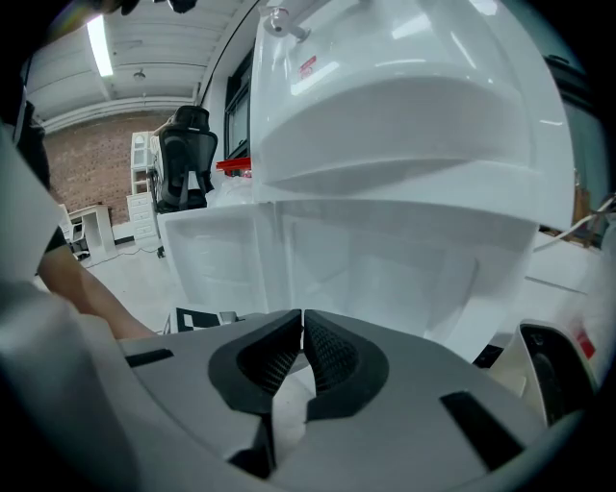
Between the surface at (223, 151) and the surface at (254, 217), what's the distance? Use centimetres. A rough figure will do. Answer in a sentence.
The surface at (254, 217) lies at a distance from the surface at (223, 151) of about 231 centimetres.

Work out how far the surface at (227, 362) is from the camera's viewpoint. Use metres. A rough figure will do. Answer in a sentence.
The distance from the camera to the surface at (227, 362) is 0.04 metres.

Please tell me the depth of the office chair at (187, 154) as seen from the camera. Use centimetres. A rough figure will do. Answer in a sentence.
Looking through the camera, the office chair at (187, 154) is about 86 centimetres away.

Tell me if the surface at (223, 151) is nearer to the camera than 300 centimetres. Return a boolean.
true

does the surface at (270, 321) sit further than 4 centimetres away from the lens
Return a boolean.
true

